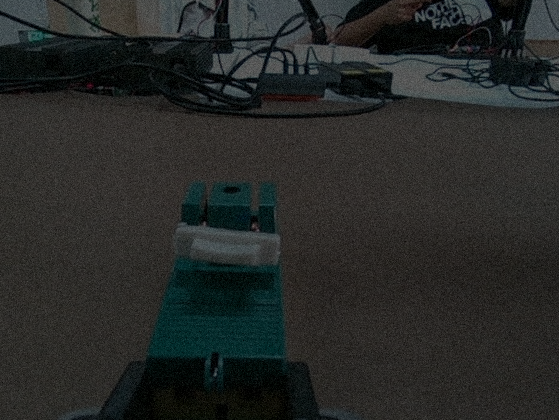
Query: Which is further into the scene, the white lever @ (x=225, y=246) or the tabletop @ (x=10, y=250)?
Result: tabletop
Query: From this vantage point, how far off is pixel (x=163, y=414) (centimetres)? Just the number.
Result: 14.6
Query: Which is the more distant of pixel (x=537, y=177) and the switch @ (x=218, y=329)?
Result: pixel (x=537, y=177)
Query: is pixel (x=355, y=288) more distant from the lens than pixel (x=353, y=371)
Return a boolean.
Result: True
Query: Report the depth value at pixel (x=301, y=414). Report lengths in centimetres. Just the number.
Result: 12.3
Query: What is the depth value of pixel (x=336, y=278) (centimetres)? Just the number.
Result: 23.8
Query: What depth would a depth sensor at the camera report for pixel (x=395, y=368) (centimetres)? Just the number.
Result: 18.0
